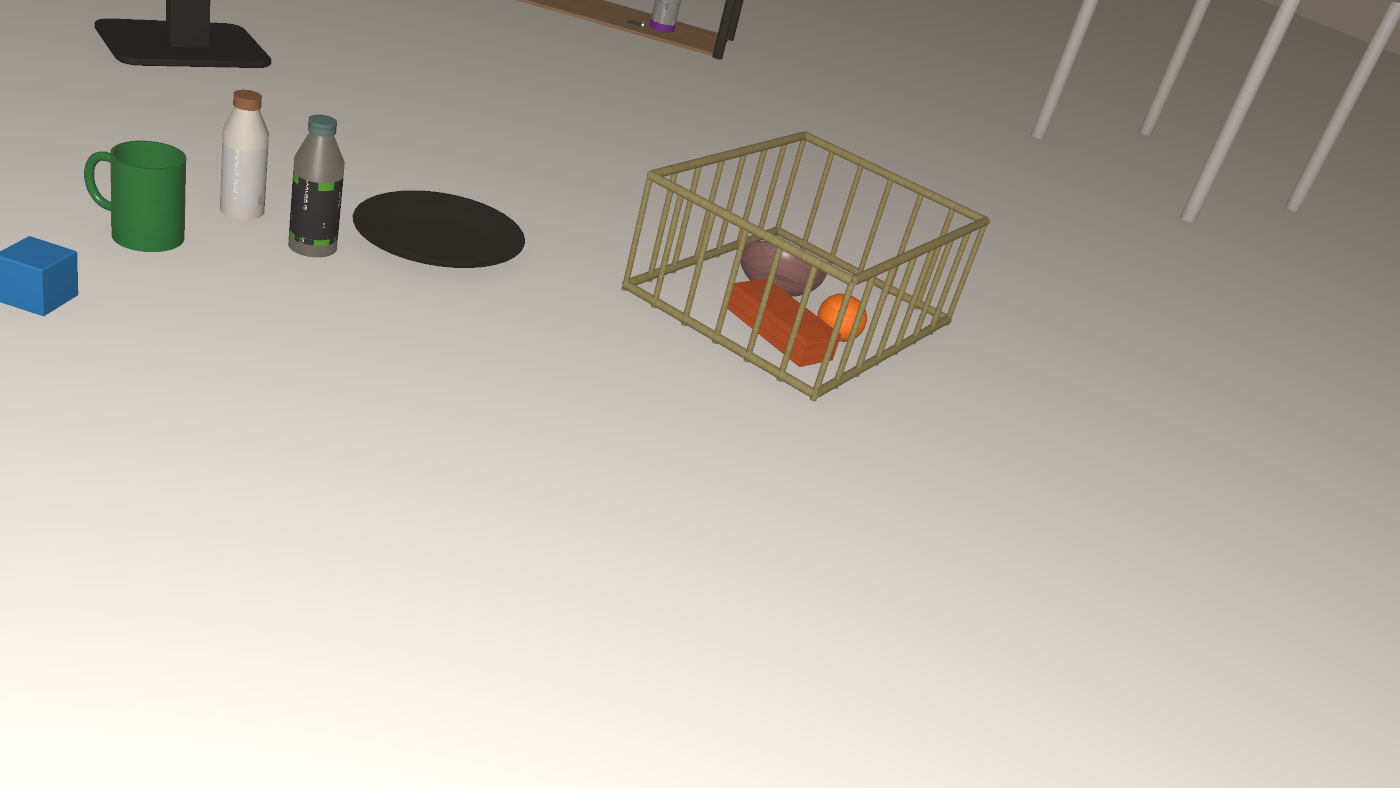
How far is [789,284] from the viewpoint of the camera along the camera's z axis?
5.145 feet

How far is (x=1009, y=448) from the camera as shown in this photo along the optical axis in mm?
1414

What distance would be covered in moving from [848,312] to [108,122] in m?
0.97

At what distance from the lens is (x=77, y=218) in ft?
4.46

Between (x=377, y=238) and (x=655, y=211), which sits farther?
(x=655, y=211)

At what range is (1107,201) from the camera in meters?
2.28

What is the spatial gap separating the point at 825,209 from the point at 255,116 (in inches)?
34.08

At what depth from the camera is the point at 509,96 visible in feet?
6.59

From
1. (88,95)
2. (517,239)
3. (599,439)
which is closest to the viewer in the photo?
(599,439)

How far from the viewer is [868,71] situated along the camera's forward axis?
2.66 m

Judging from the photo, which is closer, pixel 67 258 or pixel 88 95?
pixel 67 258

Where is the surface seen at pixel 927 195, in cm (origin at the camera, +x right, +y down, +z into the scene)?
(29.7, -25.9, 161.4)

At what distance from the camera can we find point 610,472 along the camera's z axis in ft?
3.91

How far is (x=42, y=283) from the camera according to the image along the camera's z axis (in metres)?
1.17

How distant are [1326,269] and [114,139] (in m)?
1.99

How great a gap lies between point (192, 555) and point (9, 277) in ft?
1.34

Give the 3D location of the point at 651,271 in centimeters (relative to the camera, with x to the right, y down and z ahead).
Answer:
(-6.1, -15.3, 155.0)
